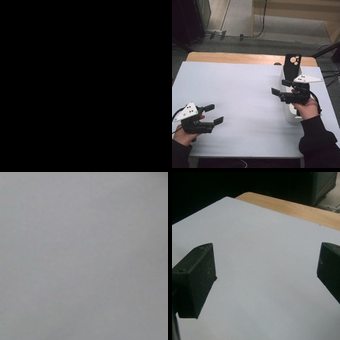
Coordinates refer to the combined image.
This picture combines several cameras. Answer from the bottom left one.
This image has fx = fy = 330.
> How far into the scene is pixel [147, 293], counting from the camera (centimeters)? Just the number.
22.8
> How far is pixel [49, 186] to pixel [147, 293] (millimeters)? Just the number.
133
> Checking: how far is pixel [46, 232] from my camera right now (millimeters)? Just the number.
252
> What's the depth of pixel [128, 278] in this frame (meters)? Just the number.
0.234
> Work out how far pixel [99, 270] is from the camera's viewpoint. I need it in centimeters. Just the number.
23.4
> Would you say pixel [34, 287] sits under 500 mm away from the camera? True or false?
true
